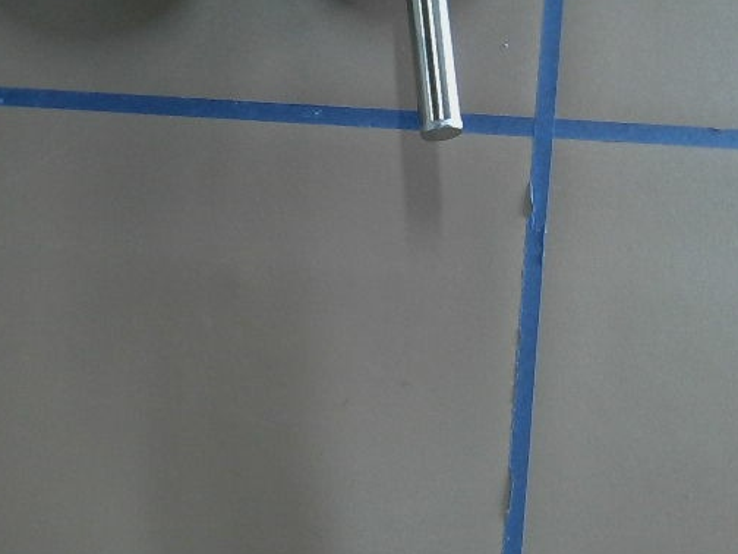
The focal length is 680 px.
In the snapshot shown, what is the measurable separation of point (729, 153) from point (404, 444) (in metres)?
0.225

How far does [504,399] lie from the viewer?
35.6 cm

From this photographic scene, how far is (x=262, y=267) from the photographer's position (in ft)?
1.164

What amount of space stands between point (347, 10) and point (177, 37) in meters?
0.090

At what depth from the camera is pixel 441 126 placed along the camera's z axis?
11.67 inches

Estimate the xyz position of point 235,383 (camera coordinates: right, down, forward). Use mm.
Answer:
(-71, 56, 354)

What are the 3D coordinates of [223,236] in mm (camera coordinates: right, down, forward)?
(-77, -21, 355)

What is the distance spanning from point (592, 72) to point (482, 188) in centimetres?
8.2

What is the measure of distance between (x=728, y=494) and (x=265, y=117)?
0.310 m

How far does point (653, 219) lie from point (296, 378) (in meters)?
0.203

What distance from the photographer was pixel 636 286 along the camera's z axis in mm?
357

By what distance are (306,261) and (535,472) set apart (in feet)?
0.532

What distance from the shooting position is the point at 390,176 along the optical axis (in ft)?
1.167

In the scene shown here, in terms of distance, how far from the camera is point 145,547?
1.159 feet

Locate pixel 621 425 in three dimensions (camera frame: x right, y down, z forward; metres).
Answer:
(0.131, 0.077, 0.356)

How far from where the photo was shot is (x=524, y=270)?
1.169 feet

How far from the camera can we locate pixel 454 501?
1.165 feet

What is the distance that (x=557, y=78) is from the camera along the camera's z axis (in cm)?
35.7
